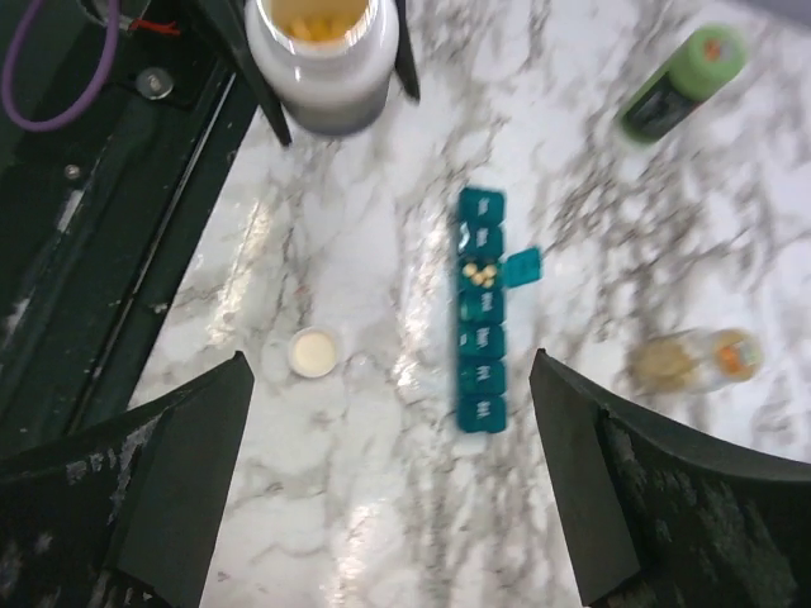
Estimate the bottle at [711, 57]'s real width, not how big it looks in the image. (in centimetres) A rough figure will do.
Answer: 4 cm
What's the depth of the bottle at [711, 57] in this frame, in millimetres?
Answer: 392 mm
